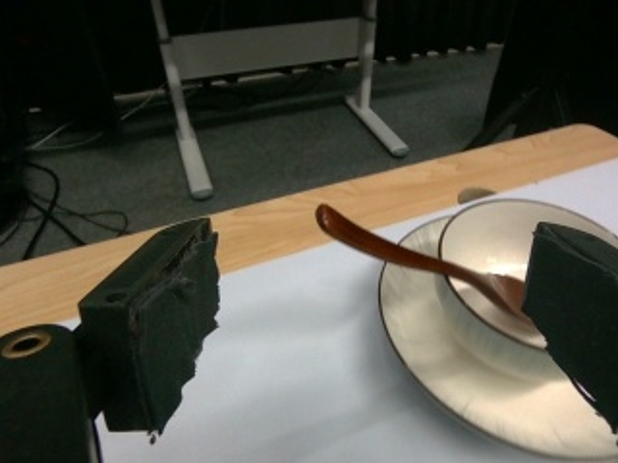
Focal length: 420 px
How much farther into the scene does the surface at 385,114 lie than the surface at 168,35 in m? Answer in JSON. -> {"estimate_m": 0.46}
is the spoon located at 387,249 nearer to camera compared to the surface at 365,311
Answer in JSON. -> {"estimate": true}
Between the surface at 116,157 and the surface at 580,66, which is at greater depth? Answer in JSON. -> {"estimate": "surface at 116,157"}
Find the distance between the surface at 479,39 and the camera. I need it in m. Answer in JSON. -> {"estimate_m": 2.44}
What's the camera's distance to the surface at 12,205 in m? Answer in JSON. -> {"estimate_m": 1.34}
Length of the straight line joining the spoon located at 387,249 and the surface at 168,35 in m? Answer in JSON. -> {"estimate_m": 1.45}
